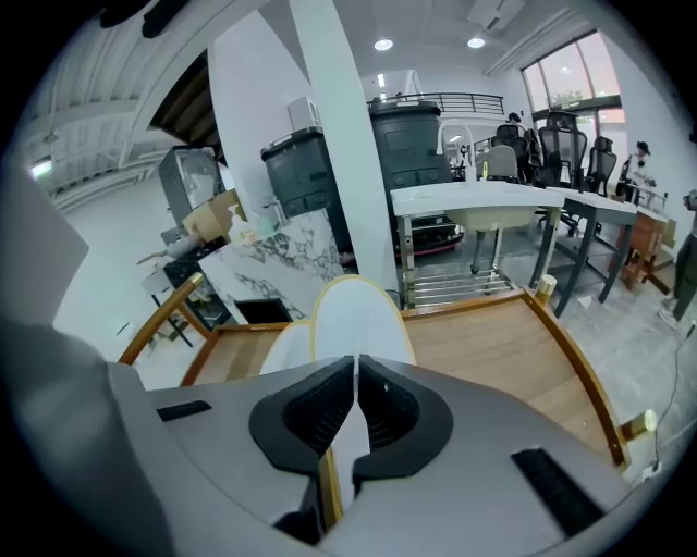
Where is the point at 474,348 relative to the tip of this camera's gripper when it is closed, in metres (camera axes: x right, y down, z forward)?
(0.157, 0.038, 0.068)

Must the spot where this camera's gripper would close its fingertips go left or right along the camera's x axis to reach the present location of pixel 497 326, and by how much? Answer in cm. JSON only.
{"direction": "right", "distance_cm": 20.2}

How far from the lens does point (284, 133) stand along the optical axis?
1401 mm

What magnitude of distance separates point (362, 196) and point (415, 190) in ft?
0.867

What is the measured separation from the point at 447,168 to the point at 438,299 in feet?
2.778

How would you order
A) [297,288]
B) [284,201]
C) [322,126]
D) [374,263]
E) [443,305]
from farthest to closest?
[284,201], [374,263], [322,126], [297,288], [443,305]

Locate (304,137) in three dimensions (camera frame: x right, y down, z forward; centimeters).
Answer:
(-33.5, -89.4, 83.3)

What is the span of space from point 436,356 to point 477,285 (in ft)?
3.345

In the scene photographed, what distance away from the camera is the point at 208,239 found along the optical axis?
3.296 feet

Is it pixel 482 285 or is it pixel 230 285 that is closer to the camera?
pixel 230 285

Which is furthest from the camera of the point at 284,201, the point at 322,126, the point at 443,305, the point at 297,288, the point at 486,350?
the point at 284,201

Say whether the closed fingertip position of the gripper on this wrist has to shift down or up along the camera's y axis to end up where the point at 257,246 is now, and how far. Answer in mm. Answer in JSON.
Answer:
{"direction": "up", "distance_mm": 147}

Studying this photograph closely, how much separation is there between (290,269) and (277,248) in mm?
78

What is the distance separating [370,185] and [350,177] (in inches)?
4.01

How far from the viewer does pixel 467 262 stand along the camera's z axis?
39.88 inches

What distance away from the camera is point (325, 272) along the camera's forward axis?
0.726 meters

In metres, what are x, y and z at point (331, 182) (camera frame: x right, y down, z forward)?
(-0.168, -0.633, 0.992)

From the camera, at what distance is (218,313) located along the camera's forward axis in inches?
39.61

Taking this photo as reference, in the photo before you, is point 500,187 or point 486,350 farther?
point 500,187

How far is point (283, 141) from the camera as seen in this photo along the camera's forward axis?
0.824m

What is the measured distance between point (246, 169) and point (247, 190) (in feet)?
0.606

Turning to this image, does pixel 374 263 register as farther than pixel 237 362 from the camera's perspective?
Yes

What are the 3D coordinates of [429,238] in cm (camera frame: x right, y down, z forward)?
(50.3, -27.0, 106.9)

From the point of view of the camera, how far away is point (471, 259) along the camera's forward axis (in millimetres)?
1029

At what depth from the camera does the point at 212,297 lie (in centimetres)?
125.4

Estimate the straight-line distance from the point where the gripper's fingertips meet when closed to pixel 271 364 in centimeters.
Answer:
18.4

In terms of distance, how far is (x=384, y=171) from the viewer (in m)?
0.897
